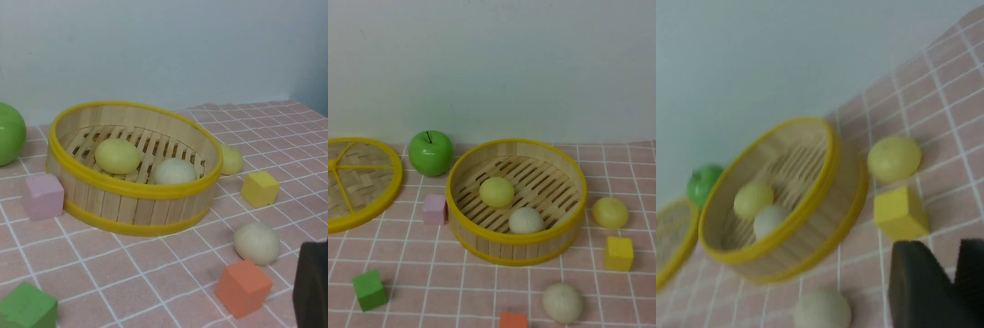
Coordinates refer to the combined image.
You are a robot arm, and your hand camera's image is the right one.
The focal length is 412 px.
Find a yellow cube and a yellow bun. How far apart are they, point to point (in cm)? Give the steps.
Yellow cube: pixel (900, 213), depth ≈ 35.4 cm
Yellow bun: pixel (894, 159), depth ≈ 41.5 cm
Gap in the image plane ≈ 5.0 cm
Depth gap = 41.5 - 35.4 = 6.1 cm
Distance = sqrt(gap in the image plane^2 + depth gap^2) = sqrt(5.0^2 + 6.1^2) = 7.9 cm
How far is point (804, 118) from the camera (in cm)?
50.8
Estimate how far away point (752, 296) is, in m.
0.485
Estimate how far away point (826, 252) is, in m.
0.430
